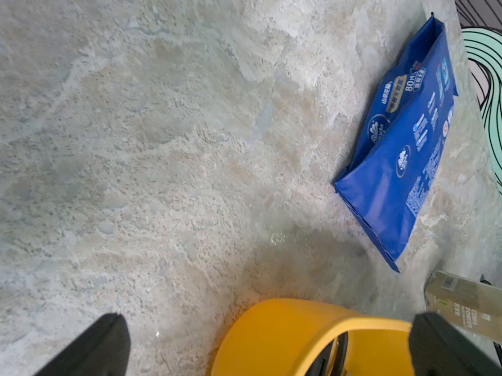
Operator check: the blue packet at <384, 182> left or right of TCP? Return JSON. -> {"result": "right"}
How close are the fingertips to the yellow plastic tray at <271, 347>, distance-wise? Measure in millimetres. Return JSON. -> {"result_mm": 69}
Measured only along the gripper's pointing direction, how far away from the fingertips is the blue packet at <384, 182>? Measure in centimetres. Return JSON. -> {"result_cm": 15.7}
